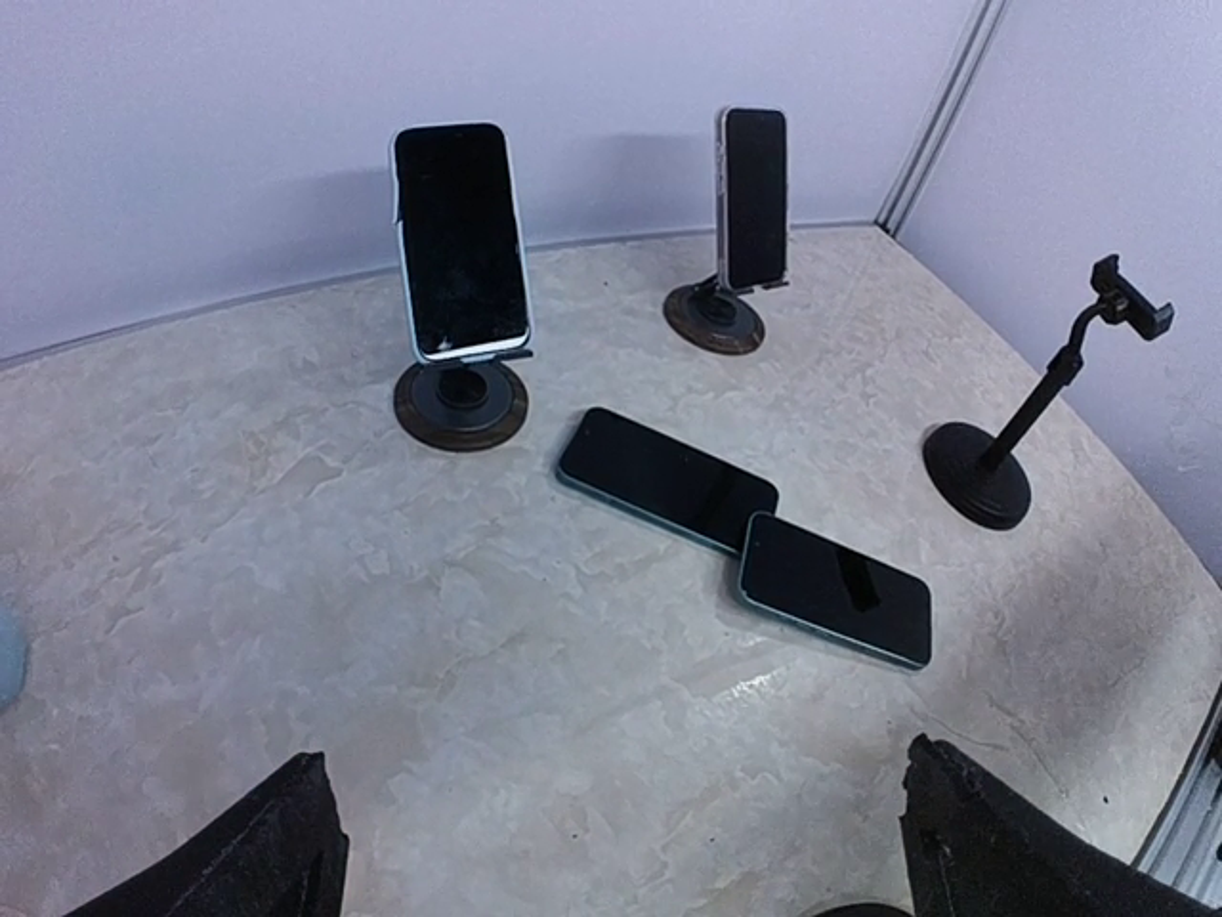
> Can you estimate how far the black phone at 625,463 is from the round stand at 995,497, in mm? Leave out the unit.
321
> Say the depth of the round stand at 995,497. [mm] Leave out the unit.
506
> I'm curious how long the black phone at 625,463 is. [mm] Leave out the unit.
129
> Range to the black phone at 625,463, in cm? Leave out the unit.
45
